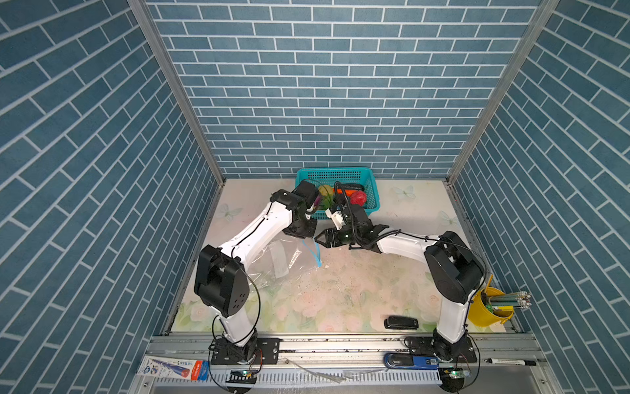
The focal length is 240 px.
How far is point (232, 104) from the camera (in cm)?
94.9
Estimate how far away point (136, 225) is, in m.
0.711
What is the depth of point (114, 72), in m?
0.636
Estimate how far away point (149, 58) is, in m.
0.775
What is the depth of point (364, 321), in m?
0.814
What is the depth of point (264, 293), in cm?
87.1
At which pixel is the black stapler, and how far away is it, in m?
(404, 322), 0.784 m
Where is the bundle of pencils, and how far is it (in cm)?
(518, 299), 69.4 cm
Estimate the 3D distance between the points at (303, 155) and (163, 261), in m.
0.703
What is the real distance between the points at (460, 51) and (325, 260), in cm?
88.1
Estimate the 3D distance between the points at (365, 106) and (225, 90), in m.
0.545
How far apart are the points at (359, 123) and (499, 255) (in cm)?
76.0
